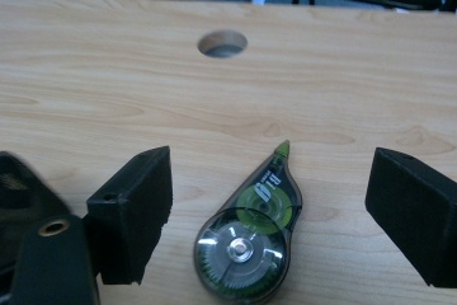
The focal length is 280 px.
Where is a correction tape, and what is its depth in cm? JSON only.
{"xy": [243, 240], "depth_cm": 14.1}
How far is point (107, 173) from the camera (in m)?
0.188
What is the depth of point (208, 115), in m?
0.217
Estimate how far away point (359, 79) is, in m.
0.235
